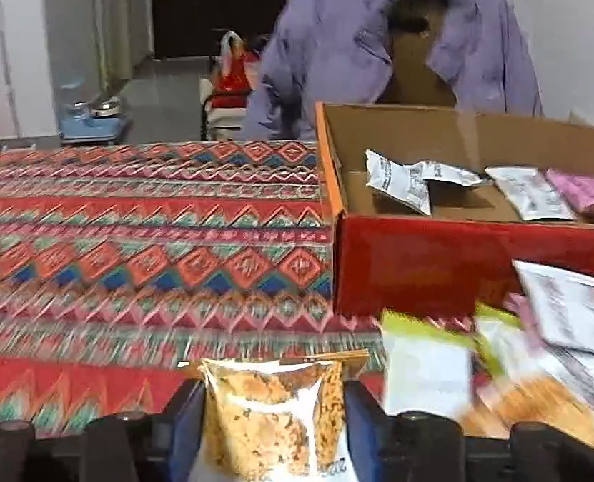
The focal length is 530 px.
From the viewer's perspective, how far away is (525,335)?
26.0cm

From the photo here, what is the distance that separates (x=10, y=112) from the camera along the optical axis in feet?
7.959

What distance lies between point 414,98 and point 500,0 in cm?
30.9

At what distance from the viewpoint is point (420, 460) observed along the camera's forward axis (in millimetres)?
86

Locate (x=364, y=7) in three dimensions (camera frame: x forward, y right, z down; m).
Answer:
(1.043, 0.145, -0.492)

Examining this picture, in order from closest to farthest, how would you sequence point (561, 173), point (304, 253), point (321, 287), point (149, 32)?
point (321, 287), point (304, 253), point (561, 173), point (149, 32)

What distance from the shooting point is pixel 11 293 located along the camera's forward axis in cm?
32.4

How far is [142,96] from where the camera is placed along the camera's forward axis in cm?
339.6

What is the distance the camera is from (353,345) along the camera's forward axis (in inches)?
11.69

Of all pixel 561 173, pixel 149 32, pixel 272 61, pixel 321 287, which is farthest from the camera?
pixel 149 32

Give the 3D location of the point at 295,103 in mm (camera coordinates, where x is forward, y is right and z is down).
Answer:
(1205, -2, -316)

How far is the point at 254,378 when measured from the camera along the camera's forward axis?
0.144 meters

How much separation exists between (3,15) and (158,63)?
2.164 meters

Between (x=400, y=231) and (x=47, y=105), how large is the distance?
2.616m

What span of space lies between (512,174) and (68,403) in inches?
16.75

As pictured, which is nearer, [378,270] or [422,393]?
[422,393]

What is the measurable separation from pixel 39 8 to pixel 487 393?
8.679ft

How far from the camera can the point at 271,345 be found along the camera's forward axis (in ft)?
0.965

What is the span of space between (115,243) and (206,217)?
0.252ft

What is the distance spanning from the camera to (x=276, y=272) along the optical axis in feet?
1.168

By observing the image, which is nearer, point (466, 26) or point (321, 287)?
point (321, 287)

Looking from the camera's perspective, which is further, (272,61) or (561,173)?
(272,61)

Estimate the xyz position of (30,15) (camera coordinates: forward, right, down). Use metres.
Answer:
(2.187, -1.272, -1.108)
